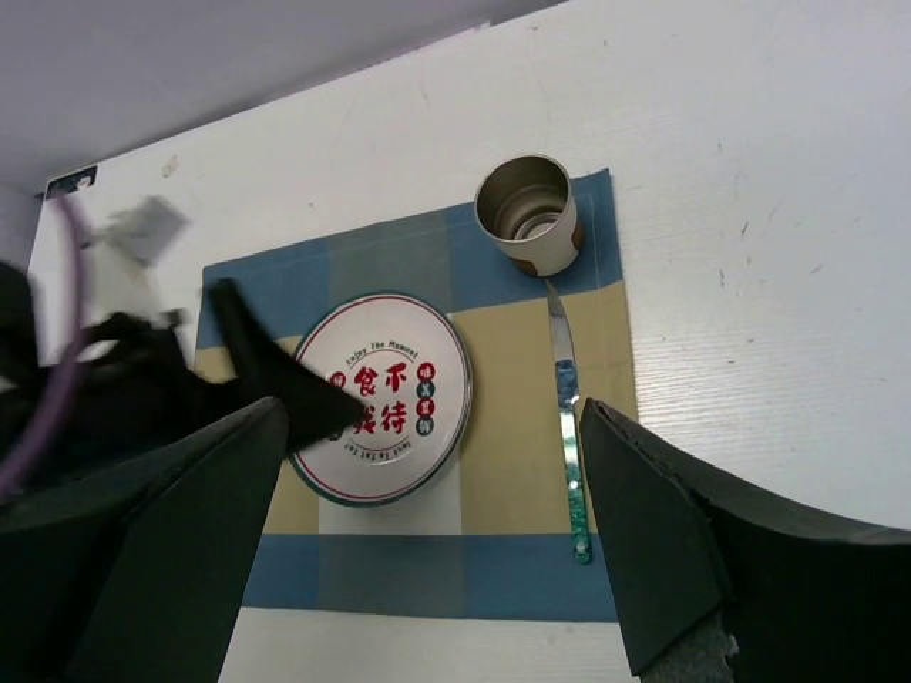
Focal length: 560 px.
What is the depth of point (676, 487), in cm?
8.8
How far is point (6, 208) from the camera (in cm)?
85.7
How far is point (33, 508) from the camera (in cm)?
7.5
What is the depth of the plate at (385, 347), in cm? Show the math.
True size ≈ 19.4 cm
Opposite edges: (378, 504), (387, 293)
Size in pixels = √((387 − 378)² + (504 − 293)²) = 211 px
Distance = focal length × true size / size in pixels = 560 × 19.4 / 211 = 51.5 cm
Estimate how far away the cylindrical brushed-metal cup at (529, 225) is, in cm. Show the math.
True size ≈ 9.9 cm
Opposite edges: (512, 160), (543, 276)
Size in pixels = √((543 − 512)² + (276 − 160)²) = 120 px
Distance = focal length × true size / size in pixels = 560 × 9.9 / 120 = 46.2 cm
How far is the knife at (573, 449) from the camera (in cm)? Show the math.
True size ≈ 21.9 cm
Opposite edges: (557, 294), (585, 563)
Size in pixels = √((585 − 557)² + (563 − 294)²) = 270 px
Distance = focal length × true size / size in pixels = 560 × 21.9 / 270 = 45.4 cm
